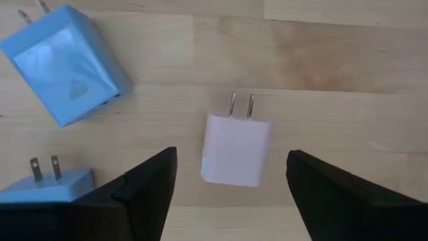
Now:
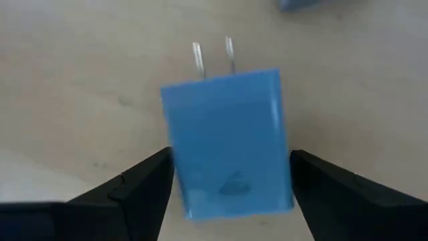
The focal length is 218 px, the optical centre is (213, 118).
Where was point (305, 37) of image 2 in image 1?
[107, 126]
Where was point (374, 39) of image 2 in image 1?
[148, 115]
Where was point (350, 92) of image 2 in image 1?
[148, 150]
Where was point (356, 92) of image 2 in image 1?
[152, 148]
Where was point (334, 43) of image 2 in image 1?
[125, 125]
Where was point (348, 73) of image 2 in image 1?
[142, 139]
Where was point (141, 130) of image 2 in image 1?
hidden
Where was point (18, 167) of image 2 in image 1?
out of view
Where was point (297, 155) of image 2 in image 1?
on the gripper
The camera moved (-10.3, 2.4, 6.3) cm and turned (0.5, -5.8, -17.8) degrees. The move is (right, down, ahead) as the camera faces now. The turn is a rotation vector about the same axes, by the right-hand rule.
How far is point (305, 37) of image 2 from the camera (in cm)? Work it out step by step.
Same point in image 1: (107, 126)
Lens distortion: small
With the camera's turn undone = (107, 126) rotated by (-0.5, 5.8, 17.8) degrees = (135, 99)
Shift in x = 135 − 305 = -170 px
Pixels from centre = 135 − 213 = -78 px
Depth = (focal length × move right − pixels from centre × move ahead) / shift = (218 × (-10.3) − (-78) × 6.3) / (-170) = (-2245.4 − (-491.4)) / (-170) = -1754 / (-170) = 10.3 cm
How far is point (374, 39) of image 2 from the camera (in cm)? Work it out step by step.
Same point in image 1: (148, 115)
Lens distortion: small
With the camera's turn undone = (148, 115) rotated by (-0.5, 5.8, 17.8) degrees = (175, 101)
Shift in x = 175 − 374 = -199 px
Pixels from centre = 175 − 213 = -38 px
Depth = (focal length × move right − pixels from centre × move ahead) / shift = (218 × (-10.3) − (-38) × 6.3) / (-199) = (-2245.4 − (-239.4)) / (-199) = -2006 / (-199) = 10.1 cm
